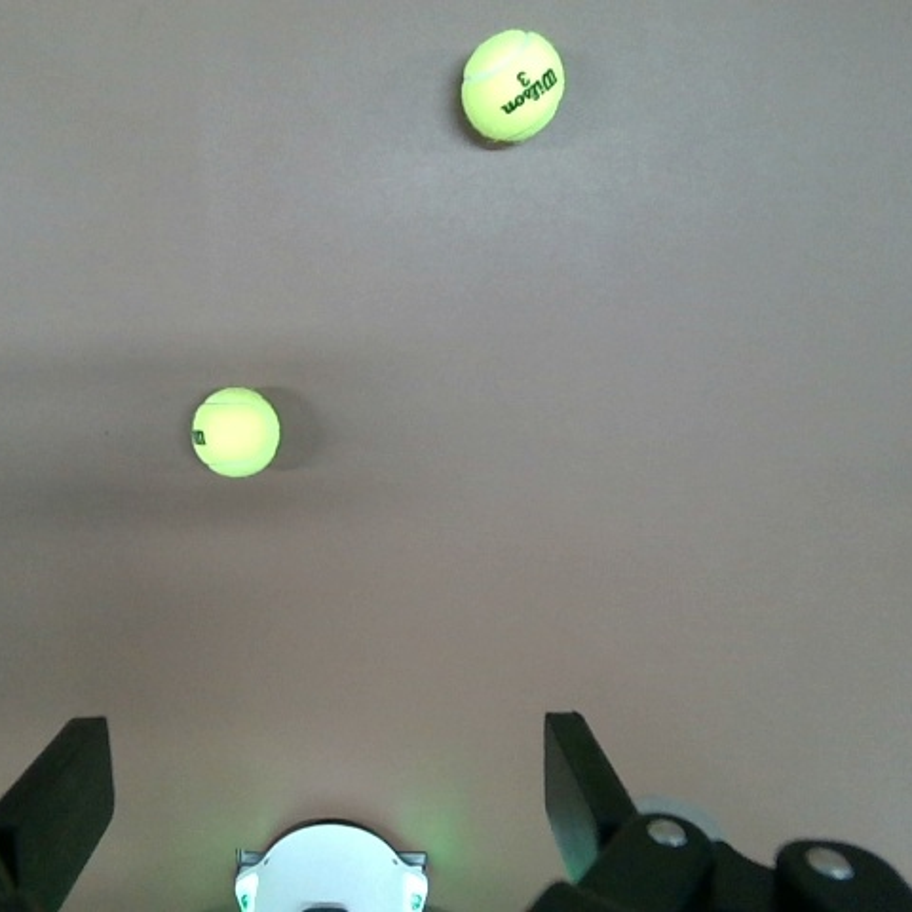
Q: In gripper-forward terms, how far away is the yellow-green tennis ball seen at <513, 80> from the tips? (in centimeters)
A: 34.3 cm
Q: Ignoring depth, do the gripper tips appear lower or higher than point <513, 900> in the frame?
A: higher
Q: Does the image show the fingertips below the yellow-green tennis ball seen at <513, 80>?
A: yes
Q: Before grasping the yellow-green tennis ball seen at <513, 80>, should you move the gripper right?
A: yes
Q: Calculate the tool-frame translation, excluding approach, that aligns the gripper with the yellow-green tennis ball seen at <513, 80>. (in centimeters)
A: 10.3 cm to the right; 26.7 cm up
